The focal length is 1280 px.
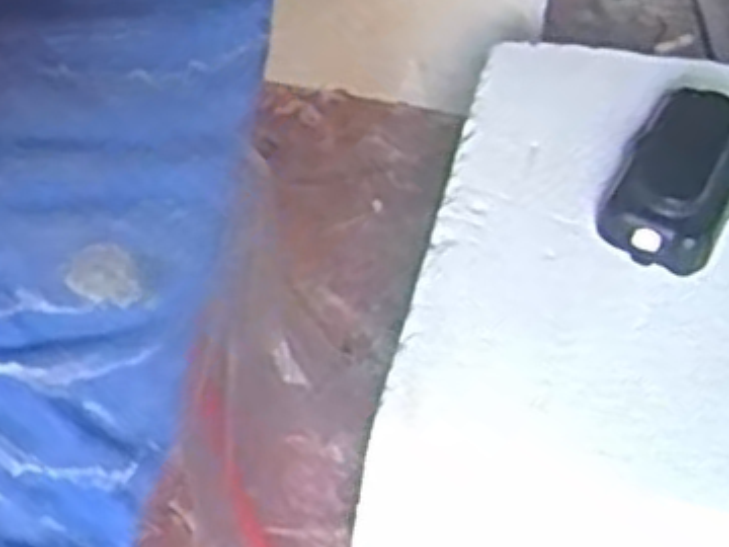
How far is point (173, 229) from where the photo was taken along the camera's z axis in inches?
11.33

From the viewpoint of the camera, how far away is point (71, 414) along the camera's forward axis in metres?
0.29

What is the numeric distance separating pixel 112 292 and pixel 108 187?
0.02m

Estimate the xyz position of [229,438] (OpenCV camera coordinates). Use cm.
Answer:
(-6.1, 7.5, 58.1)

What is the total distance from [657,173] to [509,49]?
127 millimetres

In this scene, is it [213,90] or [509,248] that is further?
[509,248]

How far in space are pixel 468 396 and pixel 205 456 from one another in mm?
134

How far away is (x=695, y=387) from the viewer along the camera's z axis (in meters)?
0.51

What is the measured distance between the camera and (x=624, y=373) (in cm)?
51.2

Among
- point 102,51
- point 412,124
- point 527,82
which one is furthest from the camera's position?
point 412,124

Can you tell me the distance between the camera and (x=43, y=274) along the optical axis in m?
0.28

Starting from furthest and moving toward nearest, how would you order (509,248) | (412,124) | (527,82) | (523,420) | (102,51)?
(412,124)
(527,82)
(509,248)
(523,420)
(102,51)

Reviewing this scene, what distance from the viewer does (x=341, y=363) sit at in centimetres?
62.7

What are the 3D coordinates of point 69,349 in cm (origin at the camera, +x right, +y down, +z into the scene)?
(-6.5, 1.7, 28.3)

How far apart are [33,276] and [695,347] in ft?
1.06

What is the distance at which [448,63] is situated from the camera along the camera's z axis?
74.3 centimetres

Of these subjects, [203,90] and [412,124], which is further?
[412,124]

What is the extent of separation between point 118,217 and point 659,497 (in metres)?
0.28

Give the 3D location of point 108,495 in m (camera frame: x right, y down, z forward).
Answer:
(-0.059, 0.051, 0.293)

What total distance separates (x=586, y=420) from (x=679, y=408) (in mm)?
38

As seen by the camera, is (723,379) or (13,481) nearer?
(13,481)

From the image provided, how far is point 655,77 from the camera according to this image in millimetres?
637

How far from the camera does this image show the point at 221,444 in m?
0.58
